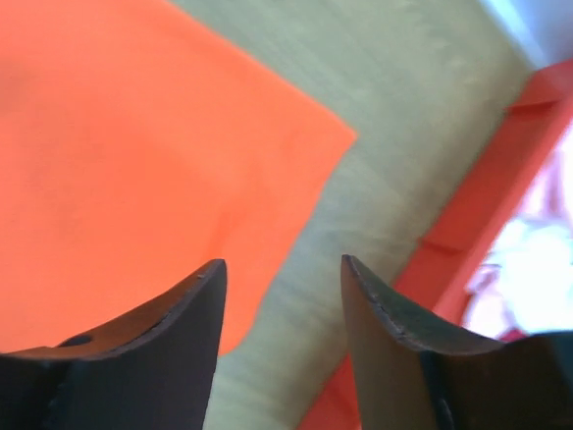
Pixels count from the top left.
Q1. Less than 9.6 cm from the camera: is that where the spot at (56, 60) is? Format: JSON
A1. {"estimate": false}

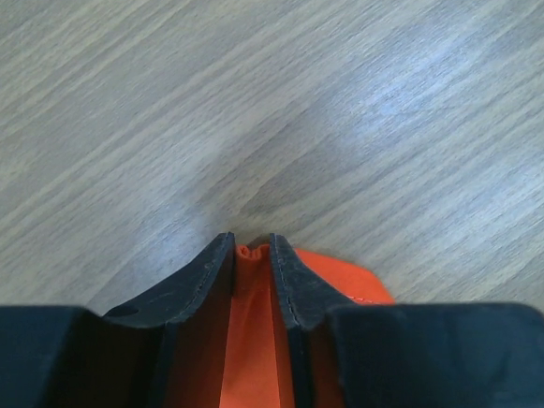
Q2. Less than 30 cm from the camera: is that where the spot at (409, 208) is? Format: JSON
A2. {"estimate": true}

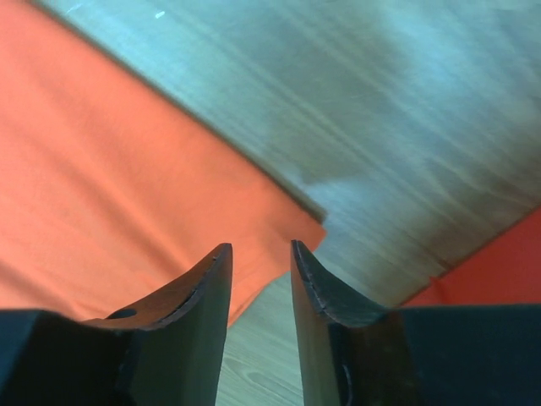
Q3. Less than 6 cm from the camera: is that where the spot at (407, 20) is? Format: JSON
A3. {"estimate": false}

